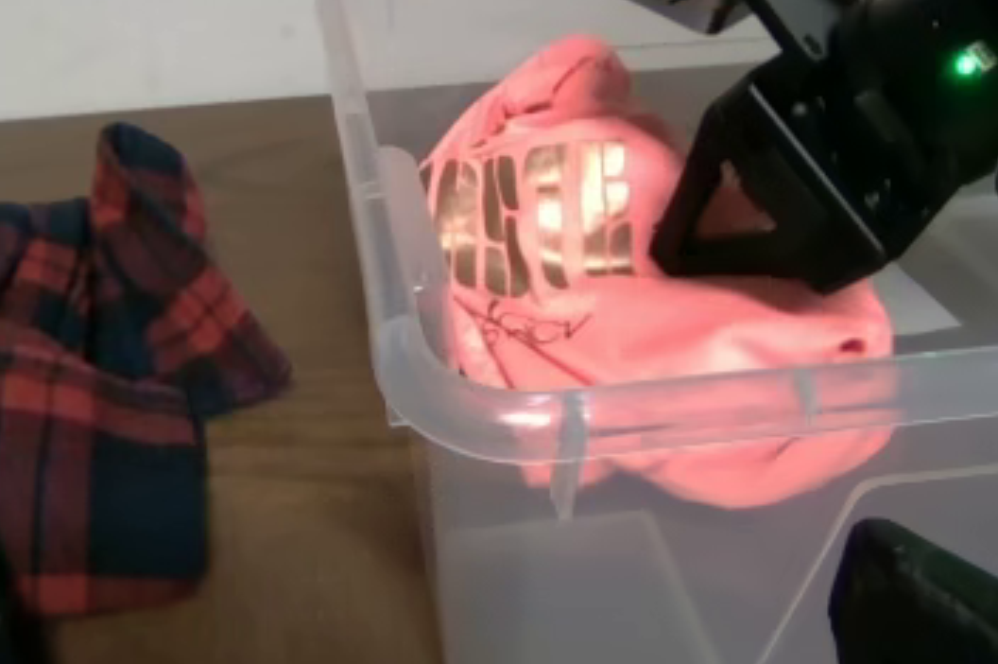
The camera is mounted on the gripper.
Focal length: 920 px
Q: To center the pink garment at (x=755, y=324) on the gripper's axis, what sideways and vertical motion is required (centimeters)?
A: right: 11.2 centimeters, down: 6.8 centimeters
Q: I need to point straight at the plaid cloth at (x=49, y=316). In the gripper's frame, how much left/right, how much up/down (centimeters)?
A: left: 11.9 centimeters, down: 9.8 centimeters
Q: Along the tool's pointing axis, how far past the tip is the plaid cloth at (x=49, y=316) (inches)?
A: 8.6 inches
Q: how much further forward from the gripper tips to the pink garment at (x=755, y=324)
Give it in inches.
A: 6.4 inches
